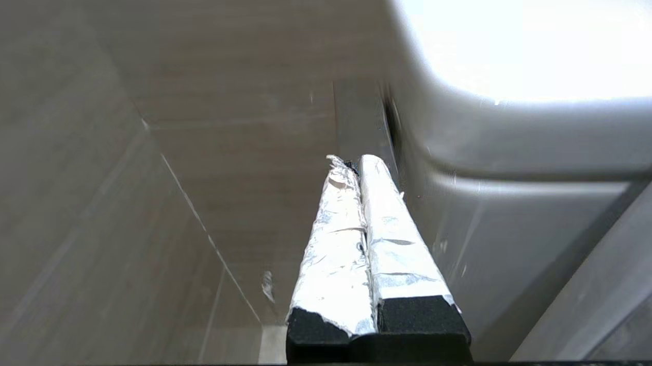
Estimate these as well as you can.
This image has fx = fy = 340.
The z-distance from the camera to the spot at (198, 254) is 58 centimetres.
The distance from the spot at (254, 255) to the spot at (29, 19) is 42 centimetres.
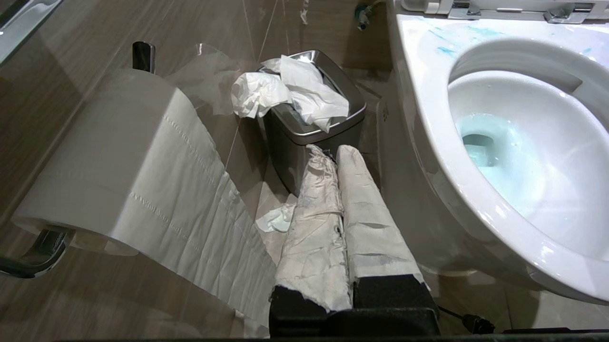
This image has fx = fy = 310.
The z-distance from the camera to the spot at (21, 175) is 20 centimetres.
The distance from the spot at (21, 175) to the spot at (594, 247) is 63 centimetres.
